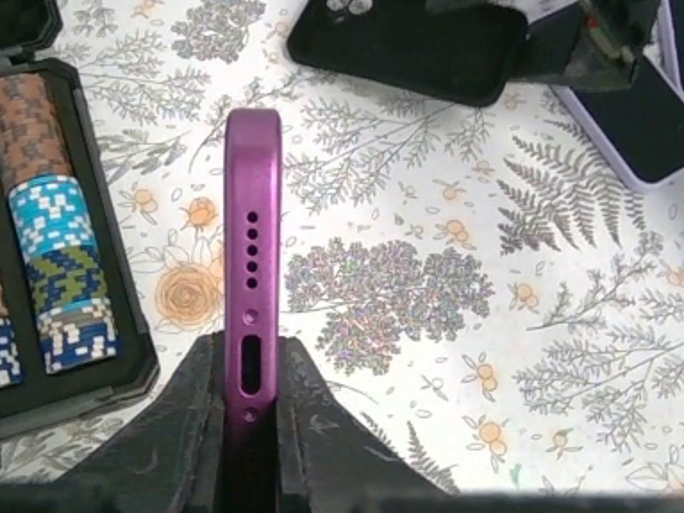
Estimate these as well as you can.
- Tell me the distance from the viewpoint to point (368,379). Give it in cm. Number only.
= 46.5
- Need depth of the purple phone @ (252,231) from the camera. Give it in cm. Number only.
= 11.5
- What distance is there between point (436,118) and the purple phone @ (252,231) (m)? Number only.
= 0.442
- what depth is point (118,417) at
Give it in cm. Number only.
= 42.7
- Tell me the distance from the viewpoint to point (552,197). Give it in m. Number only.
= 0.534
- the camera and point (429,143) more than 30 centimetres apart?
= yes
